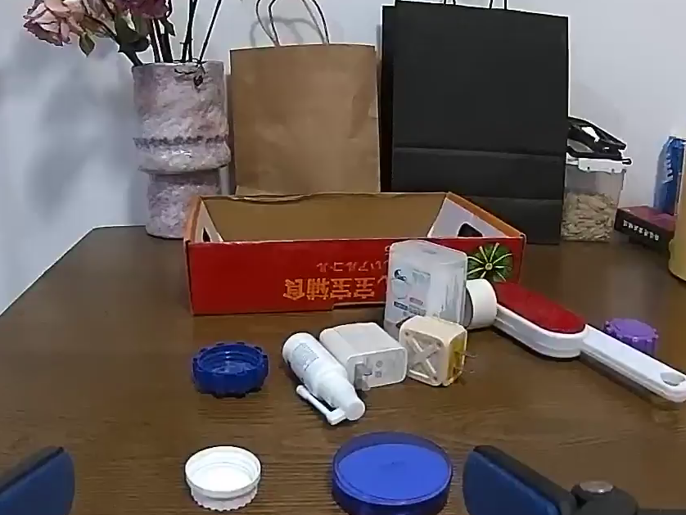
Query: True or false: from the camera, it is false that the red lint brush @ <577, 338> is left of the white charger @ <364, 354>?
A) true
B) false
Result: A
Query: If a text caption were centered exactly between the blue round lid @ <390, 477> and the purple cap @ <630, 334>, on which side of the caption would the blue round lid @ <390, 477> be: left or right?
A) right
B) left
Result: B
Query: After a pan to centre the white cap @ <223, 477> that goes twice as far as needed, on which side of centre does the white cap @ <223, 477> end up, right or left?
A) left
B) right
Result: B
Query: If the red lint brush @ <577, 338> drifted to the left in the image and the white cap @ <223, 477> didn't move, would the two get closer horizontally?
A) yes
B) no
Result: A
